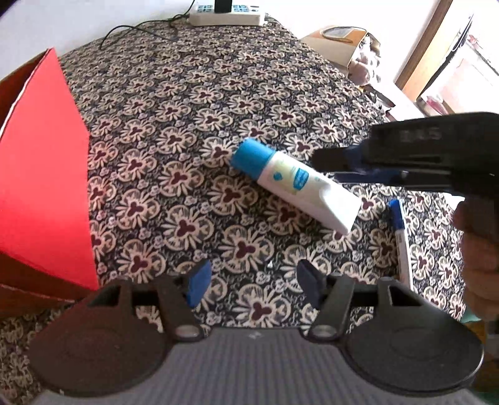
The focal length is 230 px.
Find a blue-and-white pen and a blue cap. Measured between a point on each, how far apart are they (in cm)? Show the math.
Blue-and-white pen: at (399, 222), depth ≈ 19.9 cm
Blue cap: at (252, 156), depth ≈ 19.7 cm
Gap in the image plane ≈ 15.6 cm
Depth gap = 19.9 - 19.7 = 0.2 cm
Total distance = √(gap in the image plane² + depth gap²) = √(15.6² + 0.2²) = 15.6 cm
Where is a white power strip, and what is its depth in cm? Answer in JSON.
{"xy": [243, 14], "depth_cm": 36.3}
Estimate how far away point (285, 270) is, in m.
0.178
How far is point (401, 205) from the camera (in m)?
0.206
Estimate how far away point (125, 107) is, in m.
0.239
